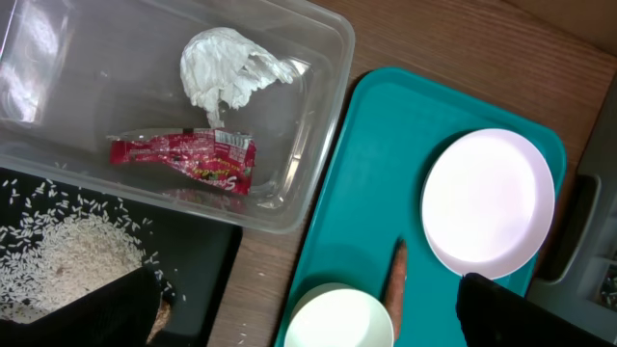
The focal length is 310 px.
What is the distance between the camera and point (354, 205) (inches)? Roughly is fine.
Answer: roughly 15 in
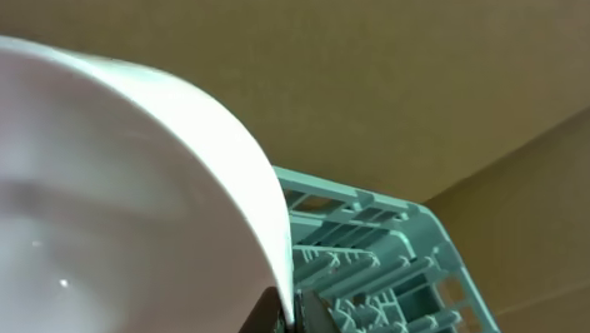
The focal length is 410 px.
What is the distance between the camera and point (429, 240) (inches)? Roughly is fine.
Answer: roughly 18 in
